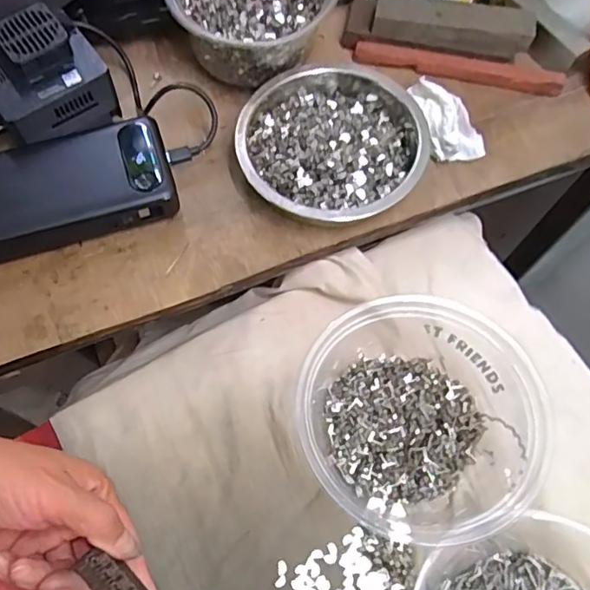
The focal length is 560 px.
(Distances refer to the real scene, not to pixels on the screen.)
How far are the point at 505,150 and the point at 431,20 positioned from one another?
106 millimetres

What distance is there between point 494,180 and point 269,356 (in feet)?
0.644

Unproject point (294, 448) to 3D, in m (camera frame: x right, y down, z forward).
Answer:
(-0.001, 0.095, 0.343)

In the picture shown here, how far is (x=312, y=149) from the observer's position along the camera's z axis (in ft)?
1.221

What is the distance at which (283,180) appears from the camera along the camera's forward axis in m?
0.371

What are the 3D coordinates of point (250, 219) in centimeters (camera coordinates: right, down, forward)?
(-3.1, -5.1, 38.5)

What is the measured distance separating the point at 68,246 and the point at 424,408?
0.253 m

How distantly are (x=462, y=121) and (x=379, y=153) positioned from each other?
6.9cm

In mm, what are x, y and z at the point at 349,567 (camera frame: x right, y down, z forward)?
(31, 157, 316)

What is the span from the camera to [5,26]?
0.372 metres

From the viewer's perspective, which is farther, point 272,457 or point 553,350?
point 553,350

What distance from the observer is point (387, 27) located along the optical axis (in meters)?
0.434

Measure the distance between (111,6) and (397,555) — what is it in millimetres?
450

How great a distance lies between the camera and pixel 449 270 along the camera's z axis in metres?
0.420

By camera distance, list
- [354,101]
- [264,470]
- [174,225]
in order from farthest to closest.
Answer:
[354,101], [174,225], [264,470]

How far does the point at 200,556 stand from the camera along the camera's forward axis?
31.2 centimetres

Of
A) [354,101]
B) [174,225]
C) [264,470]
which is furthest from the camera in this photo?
[354,101]

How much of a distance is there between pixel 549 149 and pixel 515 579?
283 millimetres

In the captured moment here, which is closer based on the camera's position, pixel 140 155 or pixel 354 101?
pixel 140 155

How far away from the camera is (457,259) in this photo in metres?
0.423

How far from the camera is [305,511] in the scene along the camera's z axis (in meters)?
0.327

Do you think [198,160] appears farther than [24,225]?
Yes

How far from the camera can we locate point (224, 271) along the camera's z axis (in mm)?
366
